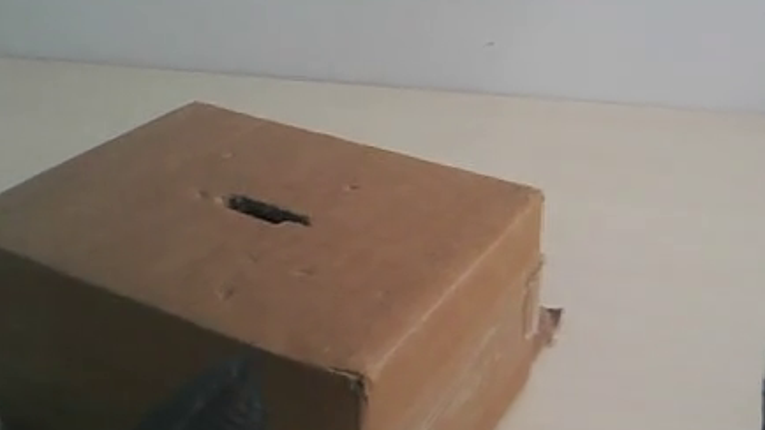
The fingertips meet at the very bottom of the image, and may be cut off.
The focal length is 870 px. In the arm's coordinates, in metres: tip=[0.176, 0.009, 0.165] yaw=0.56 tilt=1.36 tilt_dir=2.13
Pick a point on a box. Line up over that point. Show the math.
Box: pixel (258, 309)
Spot straight below the gripper: below the image
Gap right in the image ≈ -0.078 m
Gap up in the image ≈ 0.136 m
Image right, in the arm's axes = (cos(yaw), sin(yaw)) = (cos(0.56), sin(0.56)) = (0.847, 0.531)
Image up, in the arm's axes = (-sin(yaw), cos(yaw)) = (-0.531, 0.847)
Move = gap right × image right + gap up × image up = -0.078 × (0.847, 0.531) + 0.136 × (-0.531, 0.847) = (-0.138, 0.074) m
New position = tip + move = (0.176, 0.009) + (-0.138, 0.074) = (0.038, 0.083) m
Distance to move = √((-0.138)² + 0.074²) = 0.157 m
Lined up already (within 0.02 m)? 0.157 ≥ 0.02, so no
